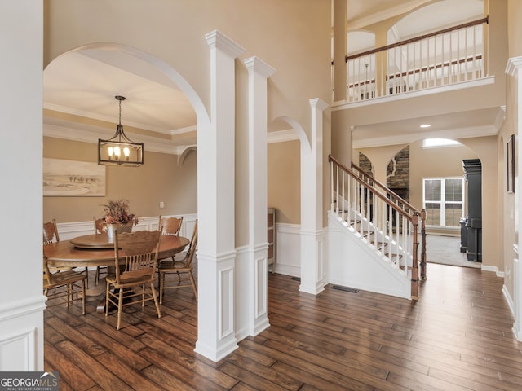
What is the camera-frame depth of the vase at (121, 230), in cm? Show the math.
Edge pixels: (106, 230), (132, 230)
Actual size across the line of sight ≈ 34.3 cm
Size in the image = 132 − 106 = 26 px
Focal length ≈ 280 px
Distance = focal length × actual size / size in the image = 280 × 34.3 / 26 = 369.4 cm
